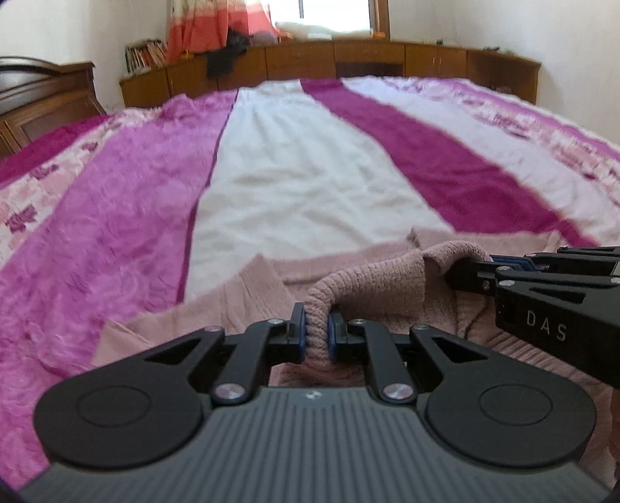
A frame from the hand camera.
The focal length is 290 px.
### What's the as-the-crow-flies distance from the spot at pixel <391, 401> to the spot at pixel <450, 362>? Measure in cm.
About 2.2 cm

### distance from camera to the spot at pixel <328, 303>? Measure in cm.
About 13.7 cm

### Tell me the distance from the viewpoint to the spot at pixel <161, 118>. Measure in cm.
About 100.3 cm

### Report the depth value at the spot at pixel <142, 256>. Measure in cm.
About 29.3 cm

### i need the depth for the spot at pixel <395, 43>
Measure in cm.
About 193.5 cm

